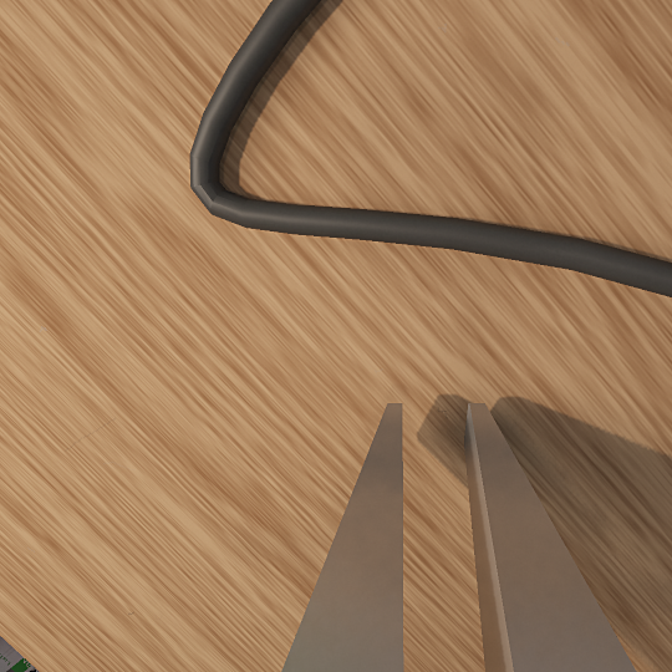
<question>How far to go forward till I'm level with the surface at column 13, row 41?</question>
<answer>5.6 cm</answer>
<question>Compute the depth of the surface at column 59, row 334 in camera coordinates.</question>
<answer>14.5 cm</answer>
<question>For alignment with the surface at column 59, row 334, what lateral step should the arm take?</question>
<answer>left 10.3 cm</answer>
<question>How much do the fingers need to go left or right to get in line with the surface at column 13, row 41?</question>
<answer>left 9.9 cm</answer>
